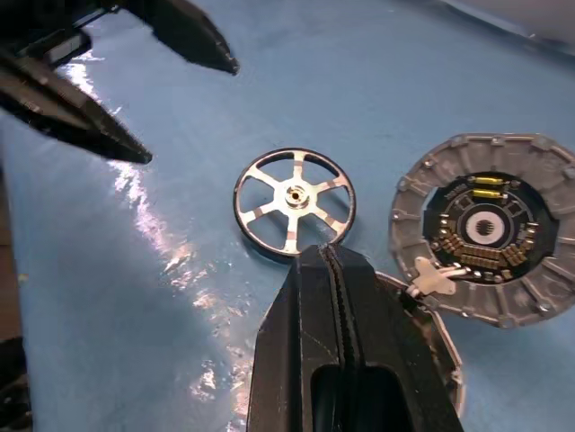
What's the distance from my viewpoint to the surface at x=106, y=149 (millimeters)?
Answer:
137 millimeters
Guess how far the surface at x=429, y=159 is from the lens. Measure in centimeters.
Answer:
18.7 centimeters
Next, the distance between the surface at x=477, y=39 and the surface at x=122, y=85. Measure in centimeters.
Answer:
43.9 centimeters
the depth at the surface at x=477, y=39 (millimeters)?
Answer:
445 millimeters
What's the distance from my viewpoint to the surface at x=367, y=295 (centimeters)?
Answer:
7.5 centimeters
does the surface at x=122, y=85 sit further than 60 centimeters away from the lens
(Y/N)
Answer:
N
